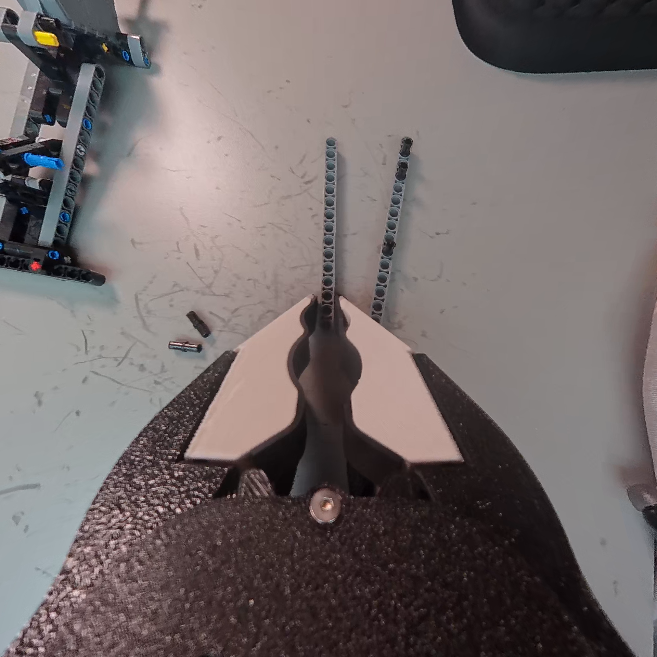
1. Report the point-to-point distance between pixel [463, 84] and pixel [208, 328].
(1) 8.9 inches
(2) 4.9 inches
1
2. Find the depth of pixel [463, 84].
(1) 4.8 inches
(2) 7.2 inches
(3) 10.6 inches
2
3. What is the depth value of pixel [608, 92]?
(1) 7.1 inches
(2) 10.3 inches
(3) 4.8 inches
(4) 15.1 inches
1
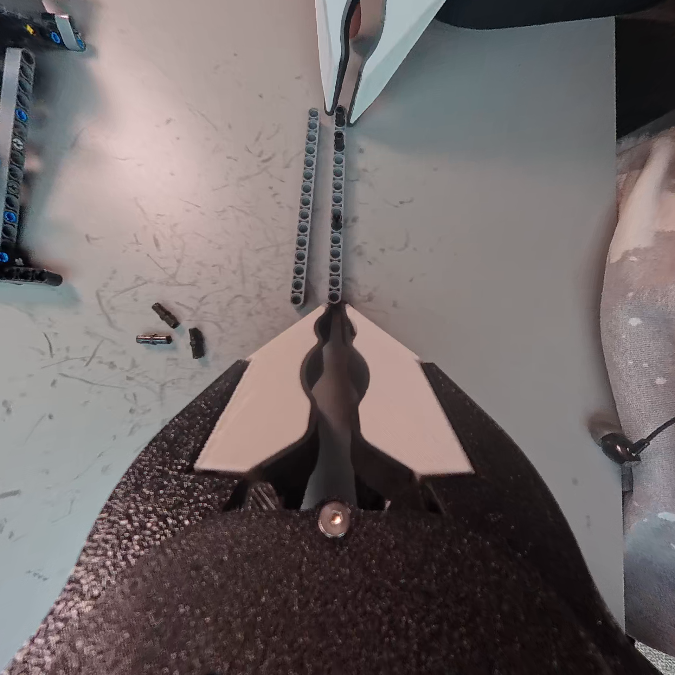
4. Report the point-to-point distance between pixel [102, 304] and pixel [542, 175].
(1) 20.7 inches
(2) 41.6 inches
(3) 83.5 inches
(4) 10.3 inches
4
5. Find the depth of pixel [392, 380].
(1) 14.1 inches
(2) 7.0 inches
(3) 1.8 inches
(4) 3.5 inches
4
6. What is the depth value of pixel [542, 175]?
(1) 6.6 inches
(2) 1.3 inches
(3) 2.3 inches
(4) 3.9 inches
1
